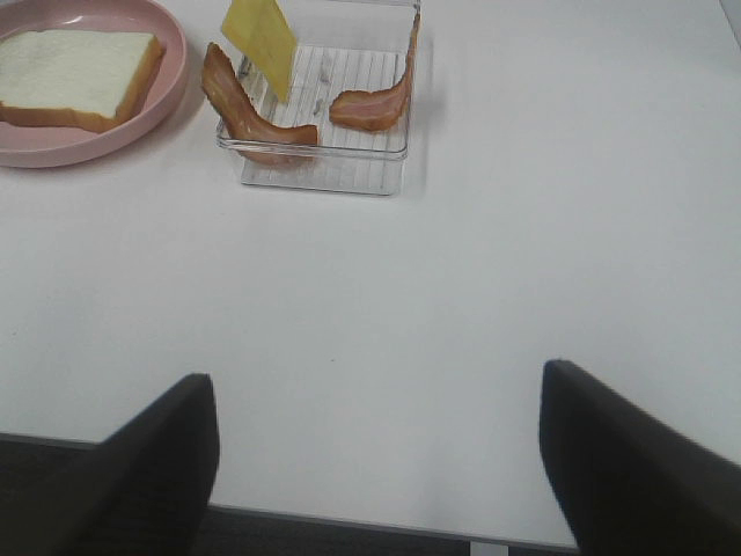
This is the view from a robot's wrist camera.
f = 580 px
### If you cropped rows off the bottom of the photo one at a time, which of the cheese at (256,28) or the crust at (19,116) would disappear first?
The crust.

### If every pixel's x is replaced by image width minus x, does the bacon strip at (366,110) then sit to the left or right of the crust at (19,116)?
Left.

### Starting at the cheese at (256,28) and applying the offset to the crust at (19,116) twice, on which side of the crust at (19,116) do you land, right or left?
Left.

